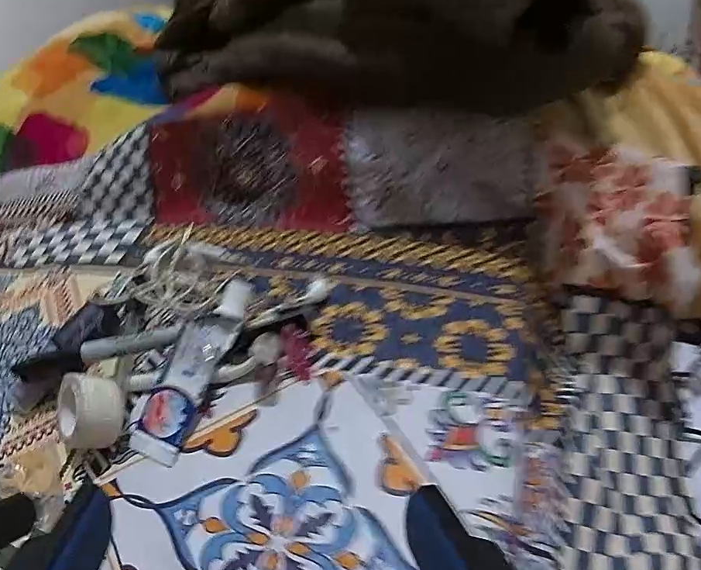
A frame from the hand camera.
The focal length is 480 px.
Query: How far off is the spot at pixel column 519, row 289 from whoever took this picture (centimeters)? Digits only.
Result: 29.3
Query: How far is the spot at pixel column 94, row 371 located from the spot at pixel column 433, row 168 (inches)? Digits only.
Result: 11.5
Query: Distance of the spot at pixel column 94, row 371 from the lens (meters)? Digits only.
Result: 0.254
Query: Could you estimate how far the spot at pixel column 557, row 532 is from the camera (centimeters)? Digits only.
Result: 22.7
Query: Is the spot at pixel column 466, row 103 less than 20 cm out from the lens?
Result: no
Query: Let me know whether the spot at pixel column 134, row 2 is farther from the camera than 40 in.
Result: yes
